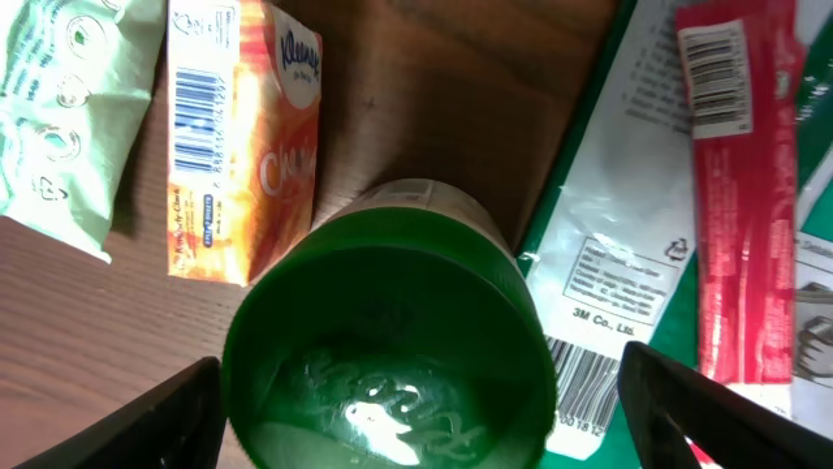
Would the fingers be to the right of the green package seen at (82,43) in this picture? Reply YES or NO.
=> YES.
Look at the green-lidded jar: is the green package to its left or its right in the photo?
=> left
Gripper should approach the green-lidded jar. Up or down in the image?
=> up
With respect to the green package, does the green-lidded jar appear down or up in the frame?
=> down
